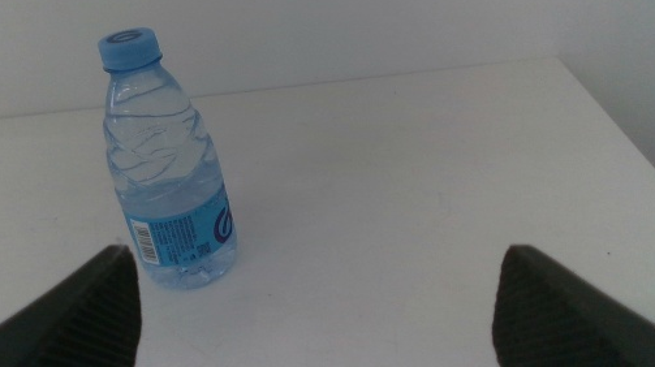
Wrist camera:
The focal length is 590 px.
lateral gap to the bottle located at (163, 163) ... left 8 centimeters
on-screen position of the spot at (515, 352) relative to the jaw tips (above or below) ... below
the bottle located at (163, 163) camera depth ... 34 centimeters
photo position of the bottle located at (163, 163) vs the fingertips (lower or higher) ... higher
